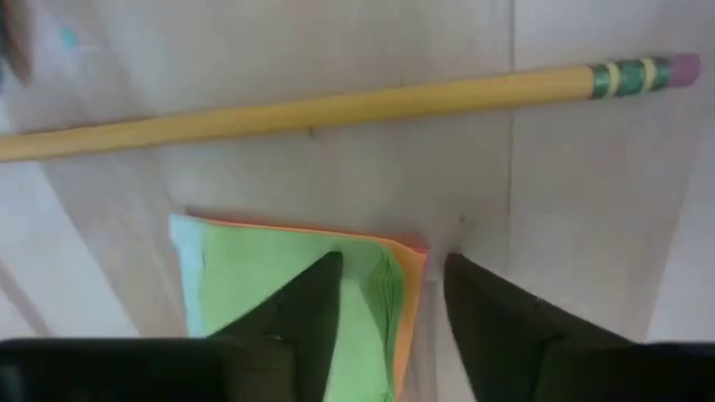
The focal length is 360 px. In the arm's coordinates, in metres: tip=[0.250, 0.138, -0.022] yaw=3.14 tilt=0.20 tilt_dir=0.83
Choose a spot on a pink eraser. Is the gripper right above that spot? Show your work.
Pink eraser: at (686, 60)
Going straight down, the gripper lands at: (393, 264)
Offset right in the picture ≈ 0.053 m
Offset up in the picture ≈ 0.060 m
Picture right, in the arm's axes = (cos(yaw), sin(yaw)) = (cos(3.14), sin(3.14)) = (-1.000, 0.002)
Picture up, in the arm's axes = (-sin(yaw), cos(yaw)) = (-0.002, -1.000)
Move = offset right * picture right + offset up * picture up = 0.053 * (-1.000, 0.002) + 0.060 * (-0.002, -1.000) = (-0.053, -0.060) m
Target = tip + move = (0.250, 0.138) + (-0.053, -0.060) = (0.197, 0.078) m
Distance to move = sqrt((-0.053)^2 + (-0.060)^2) = 0.080 m
Lined up (within 0.02 m)? 0.080 >= 0.02, so no
